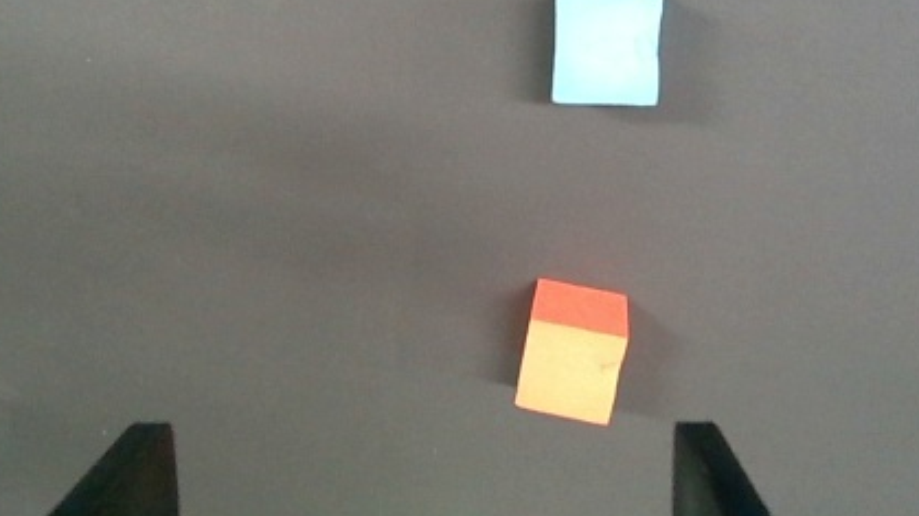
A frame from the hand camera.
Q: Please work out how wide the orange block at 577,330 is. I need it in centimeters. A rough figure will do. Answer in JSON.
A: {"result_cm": 6}
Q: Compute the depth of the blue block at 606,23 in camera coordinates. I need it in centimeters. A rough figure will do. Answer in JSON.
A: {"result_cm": 47}
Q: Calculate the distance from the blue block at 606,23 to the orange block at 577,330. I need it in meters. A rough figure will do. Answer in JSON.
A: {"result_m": 0.18}
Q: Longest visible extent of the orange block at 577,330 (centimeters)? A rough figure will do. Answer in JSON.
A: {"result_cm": 8}
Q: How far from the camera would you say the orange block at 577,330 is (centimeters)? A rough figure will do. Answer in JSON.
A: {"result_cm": 51}
